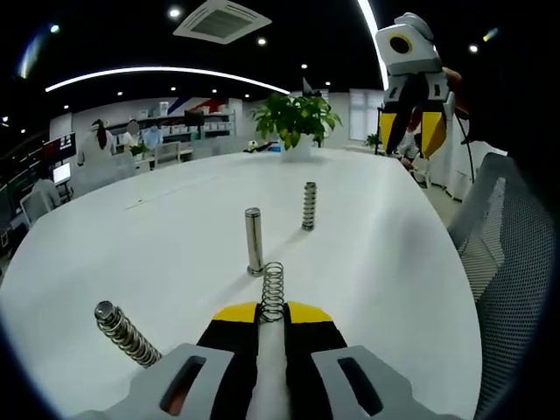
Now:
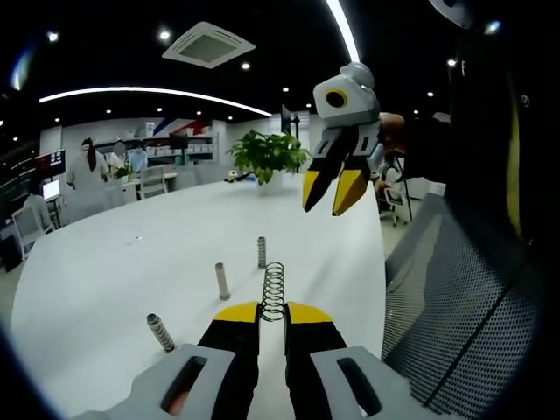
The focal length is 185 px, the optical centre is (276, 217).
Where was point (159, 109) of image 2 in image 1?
[173, 89]
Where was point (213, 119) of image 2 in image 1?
[230, 97]
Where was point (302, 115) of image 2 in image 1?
[322, 92]
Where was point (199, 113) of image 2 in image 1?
[214, 91]
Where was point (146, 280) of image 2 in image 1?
[141, 249]
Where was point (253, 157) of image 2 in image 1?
[278, 120]
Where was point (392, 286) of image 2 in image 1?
[462, 259]
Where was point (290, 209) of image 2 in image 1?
[323, 173]
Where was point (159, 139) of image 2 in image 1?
[174, 118]
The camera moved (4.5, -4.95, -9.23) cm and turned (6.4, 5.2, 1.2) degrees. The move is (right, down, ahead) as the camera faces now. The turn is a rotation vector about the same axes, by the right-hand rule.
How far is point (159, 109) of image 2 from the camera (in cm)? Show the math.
Same point in image 1: (173, 89)
Lens distortion: too large to triangulate
Depth ≈ 424.2 cm
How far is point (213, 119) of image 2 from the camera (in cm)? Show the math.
Same point in image 1: (230, 97)
Lens distortion: too large to triangulate
Depth ≈ 597.9 cm
